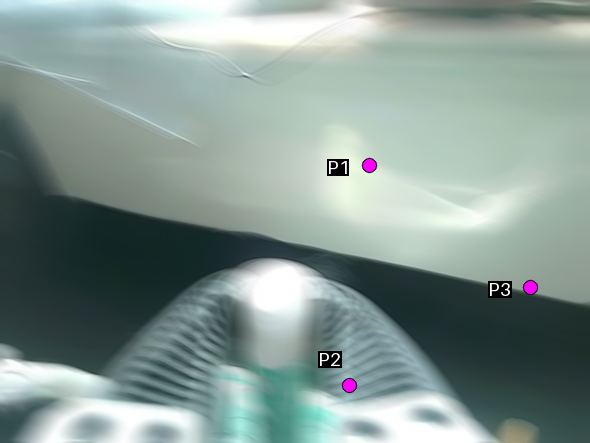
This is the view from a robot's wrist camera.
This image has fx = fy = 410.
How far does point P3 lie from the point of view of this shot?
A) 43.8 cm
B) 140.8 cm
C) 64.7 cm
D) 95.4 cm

A)

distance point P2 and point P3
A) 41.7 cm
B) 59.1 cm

A)

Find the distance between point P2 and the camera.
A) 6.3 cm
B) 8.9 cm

B)

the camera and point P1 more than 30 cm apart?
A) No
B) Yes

B)

